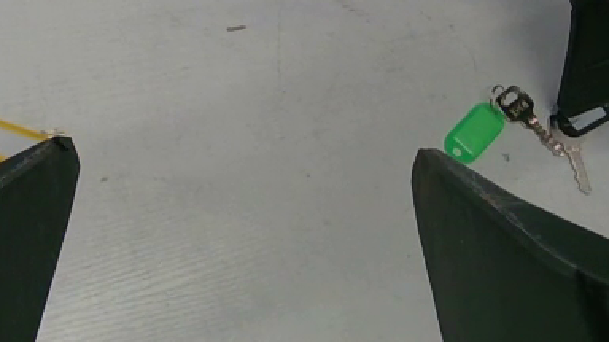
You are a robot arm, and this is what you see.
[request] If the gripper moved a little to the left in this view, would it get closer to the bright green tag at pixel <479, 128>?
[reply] no
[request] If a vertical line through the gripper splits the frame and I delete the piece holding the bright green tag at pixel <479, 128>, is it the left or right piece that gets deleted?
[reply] right
